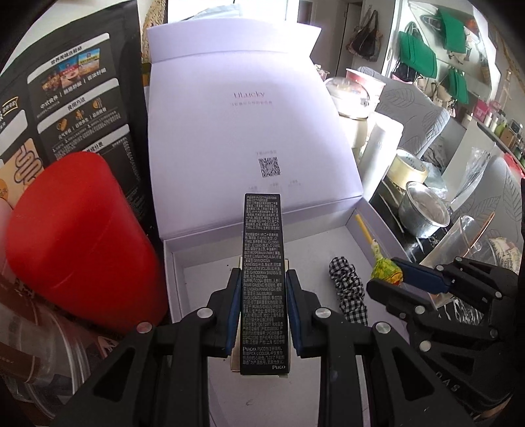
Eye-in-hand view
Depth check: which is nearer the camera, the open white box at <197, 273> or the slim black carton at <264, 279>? The slim black carton
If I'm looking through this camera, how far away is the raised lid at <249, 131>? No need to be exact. 19cm
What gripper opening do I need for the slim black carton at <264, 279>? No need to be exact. 2cm
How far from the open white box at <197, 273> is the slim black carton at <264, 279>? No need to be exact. 12cm
